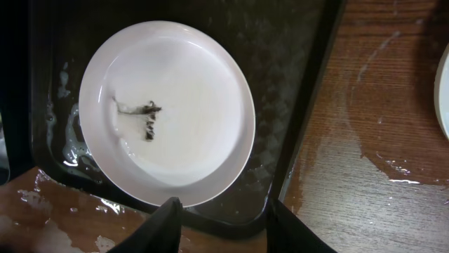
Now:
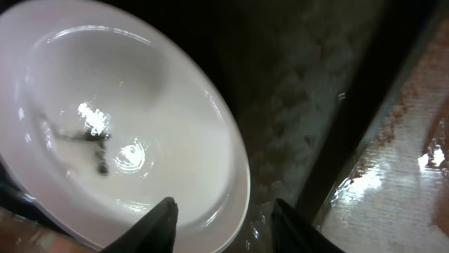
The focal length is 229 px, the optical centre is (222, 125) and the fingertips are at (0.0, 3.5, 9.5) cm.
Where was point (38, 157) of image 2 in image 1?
[102, 134]
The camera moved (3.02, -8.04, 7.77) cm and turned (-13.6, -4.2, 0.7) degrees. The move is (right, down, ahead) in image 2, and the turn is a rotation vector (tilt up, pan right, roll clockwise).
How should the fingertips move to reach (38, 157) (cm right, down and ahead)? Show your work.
Match in image 1: (102, 134)
Lens distortion: small
Corrected for the turn = (102, 134) rotated by (13.6, 4.2, -0.7) degrees = (121, 81)
Disparity in x = 121 − 38 = 83 px
Pixels from centre = 121 − 222 = -101 px
Depth = (focal length × move right − pixels from centre × move ahead) / disparity = (229 × 3.02 − (-101) × 7.77) / 83 = (691.58 − (-784.77)) / 83 = 1476.35 / 83 = 17.8 cm
Right of the camera ≈ -14.5 cm
Down from the camera ≈ 2.5 cm
Offset = (right, down, depth) − fingertips = (-14.5, 2.5, 17.8) − (0.0, 3.5, 9.5) = (-14.5, -1.0, 8.3) cm
Between the fingers? no
